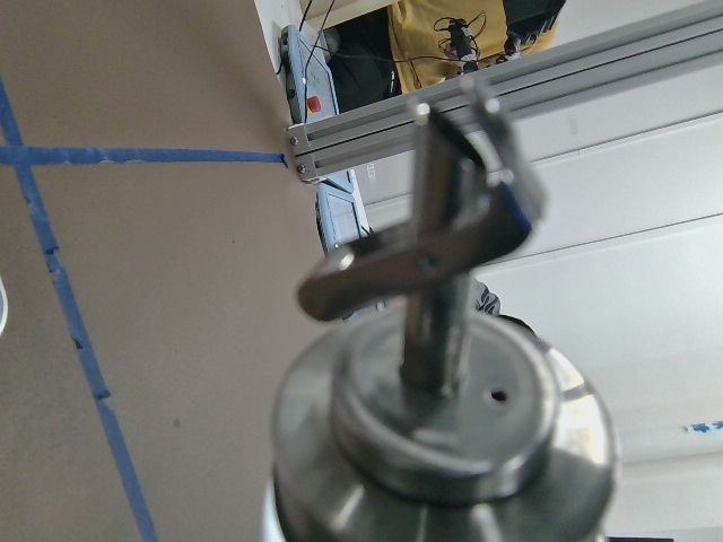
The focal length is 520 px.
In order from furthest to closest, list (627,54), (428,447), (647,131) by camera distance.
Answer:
(647,131), (627,54), (428,447)

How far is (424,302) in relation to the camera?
4.78 inches

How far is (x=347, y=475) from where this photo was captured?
122mm

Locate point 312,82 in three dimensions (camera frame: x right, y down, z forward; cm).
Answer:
(-10.0, -36.7, 102.9)

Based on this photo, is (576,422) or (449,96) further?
(449,96)

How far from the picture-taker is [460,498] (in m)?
0.113

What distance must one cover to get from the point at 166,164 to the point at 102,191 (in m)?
0.074

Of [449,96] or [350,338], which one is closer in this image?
[350,338]

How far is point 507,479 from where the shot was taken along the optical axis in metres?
0.114

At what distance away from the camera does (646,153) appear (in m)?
2.239

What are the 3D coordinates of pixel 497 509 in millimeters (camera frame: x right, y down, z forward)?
(29, 53, 114)

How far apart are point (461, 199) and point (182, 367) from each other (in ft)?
0.924

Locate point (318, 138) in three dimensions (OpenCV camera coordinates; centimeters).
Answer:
(-5.1, -15.0, 59.8)

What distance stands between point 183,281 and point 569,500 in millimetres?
302

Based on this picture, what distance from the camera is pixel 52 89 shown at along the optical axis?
0.286m

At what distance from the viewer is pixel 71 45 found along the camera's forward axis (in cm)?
30.7

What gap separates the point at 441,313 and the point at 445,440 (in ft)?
0.094

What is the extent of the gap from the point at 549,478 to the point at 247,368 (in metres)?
0.332

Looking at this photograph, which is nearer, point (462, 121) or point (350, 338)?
point (350, 338)

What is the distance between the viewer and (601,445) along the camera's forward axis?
4.99 inches

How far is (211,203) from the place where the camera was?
0.422 meters

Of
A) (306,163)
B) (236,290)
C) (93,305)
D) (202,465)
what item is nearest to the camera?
(93,305)

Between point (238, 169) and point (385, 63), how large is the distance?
117.4cm
